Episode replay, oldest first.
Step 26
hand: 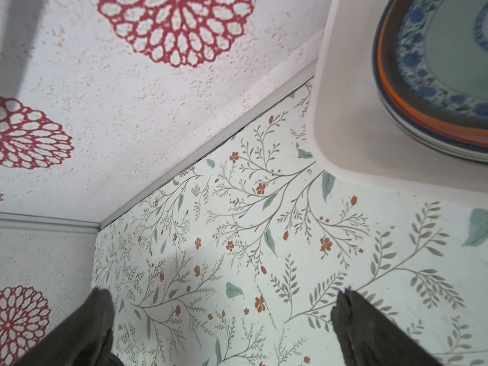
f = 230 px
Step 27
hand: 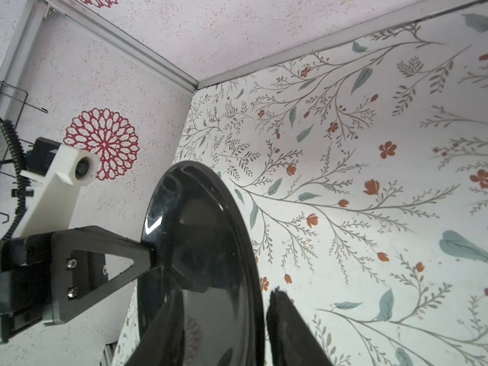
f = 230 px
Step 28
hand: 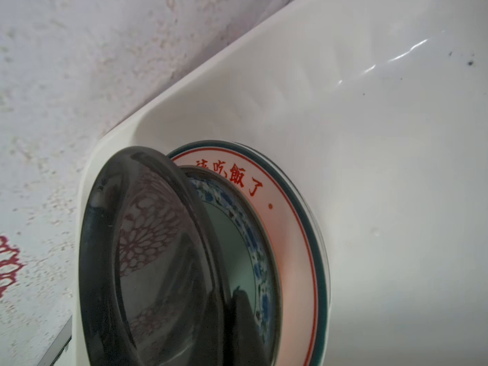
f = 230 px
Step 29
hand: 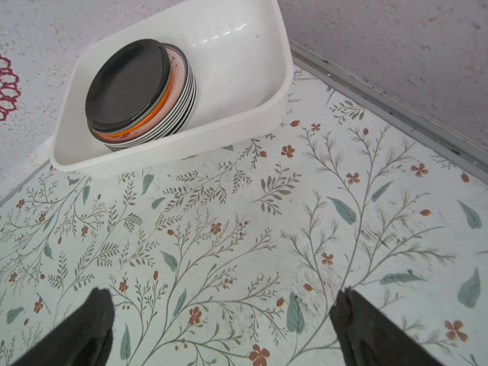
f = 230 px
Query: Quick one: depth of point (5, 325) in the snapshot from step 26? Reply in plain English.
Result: 56.0 cm or so.
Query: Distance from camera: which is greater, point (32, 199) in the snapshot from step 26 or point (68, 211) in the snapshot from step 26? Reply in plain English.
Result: Point (68, 211) in the snapshot from step 26, I'd say.
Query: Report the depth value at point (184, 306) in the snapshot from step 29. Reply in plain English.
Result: It's 26.4 cm away.
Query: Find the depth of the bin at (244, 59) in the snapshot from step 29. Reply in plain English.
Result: I'd estimate 37.2 cm.
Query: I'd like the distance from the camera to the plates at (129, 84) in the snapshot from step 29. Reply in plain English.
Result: Looks like 33.1 cm.
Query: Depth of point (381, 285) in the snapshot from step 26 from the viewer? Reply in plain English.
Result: Roughly 21.5 cm from the viewpoint.
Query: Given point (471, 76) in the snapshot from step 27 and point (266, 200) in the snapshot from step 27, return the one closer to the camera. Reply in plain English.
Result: Point (471, 76) in the snapshot from step 27 is the nearer one.
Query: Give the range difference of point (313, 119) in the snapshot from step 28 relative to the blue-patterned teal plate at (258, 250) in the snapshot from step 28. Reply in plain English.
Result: Point (313, 119) in the snapshot from step 28 is farther by 5.4 cm.
